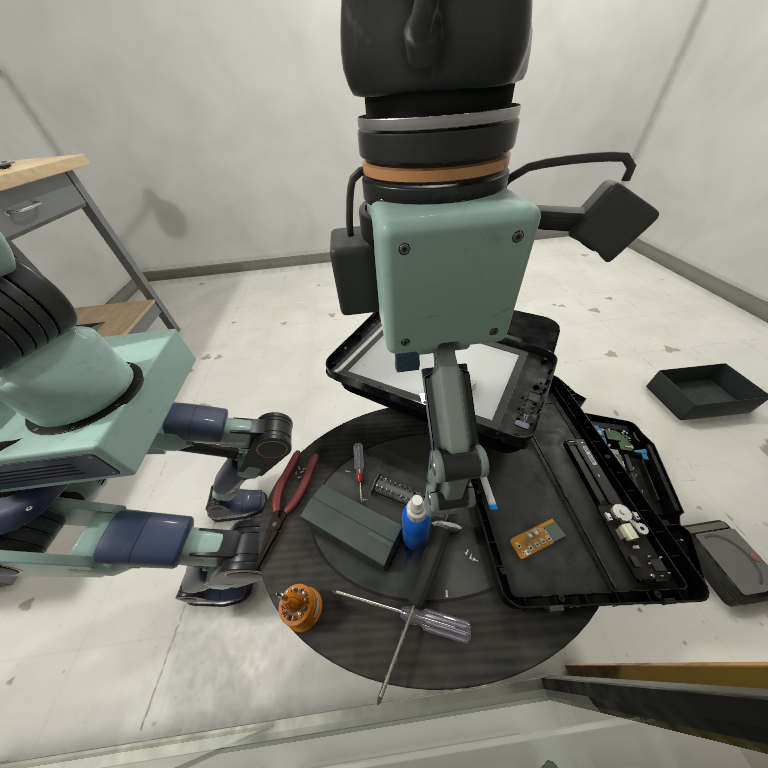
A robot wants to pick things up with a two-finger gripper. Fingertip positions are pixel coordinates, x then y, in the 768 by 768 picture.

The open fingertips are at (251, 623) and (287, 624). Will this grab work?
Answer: No

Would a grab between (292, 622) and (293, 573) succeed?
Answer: Yes

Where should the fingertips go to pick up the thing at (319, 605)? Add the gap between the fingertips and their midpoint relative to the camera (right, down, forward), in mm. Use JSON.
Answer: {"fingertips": [[273, 620], [298, 579]], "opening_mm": 46, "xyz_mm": [-122, 268, 360]}

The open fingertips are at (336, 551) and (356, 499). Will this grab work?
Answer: Yes

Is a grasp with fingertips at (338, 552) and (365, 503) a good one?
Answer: Yes

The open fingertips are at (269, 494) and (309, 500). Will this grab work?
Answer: Yes

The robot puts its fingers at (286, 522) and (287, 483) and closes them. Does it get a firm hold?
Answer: No

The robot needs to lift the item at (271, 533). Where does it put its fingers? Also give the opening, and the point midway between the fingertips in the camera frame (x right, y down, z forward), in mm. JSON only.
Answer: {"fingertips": [[268, 499], [304, 508]], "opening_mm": 75, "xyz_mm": [-183, 225, 542]}

